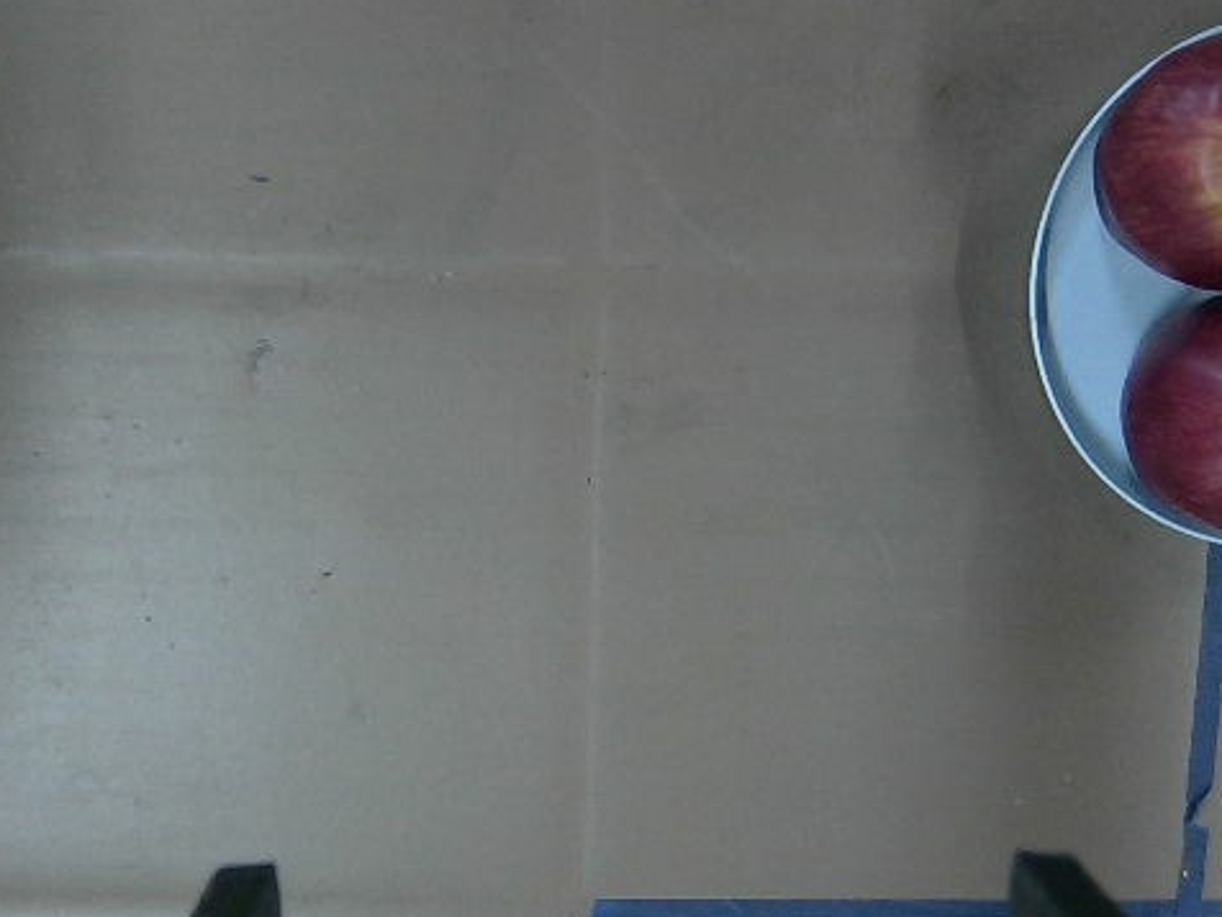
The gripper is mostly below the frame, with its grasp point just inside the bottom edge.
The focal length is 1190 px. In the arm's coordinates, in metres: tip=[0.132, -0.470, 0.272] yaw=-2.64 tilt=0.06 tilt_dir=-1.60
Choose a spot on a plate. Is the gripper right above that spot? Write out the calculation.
Plate: at (1094, 296)
Spot straight below the gripper: (567, 580)
Offset right in the image ≈ 0.187 m
Offset up in the image ≈ 0.097 m
Image right, in the arm's axes = (cos(yaw), sin(yaw)) = (cos(-2.64), sin(-2.64)) = (-0.877, -0.481)
Image up, in the arm's axes = (-sin(yaw), cos(yaw)) = (0.481, -0.877)
Move = offset right * image right + offset up * image up = 0.187 * (-0.877, -0.481) + 0.097 * (0.481, -0.877) = (-0.117, -0.175) m
Target = tip + move = (0.132, -0.470) + (-0.117, -0.175) = (0.015, -0.645) m
Length of the move = sqrt((-0.117)^2 + (-0.175)^2) = 0.211 m
Lined up (within 0.02 m)? 0.211 >= 0.02, so no
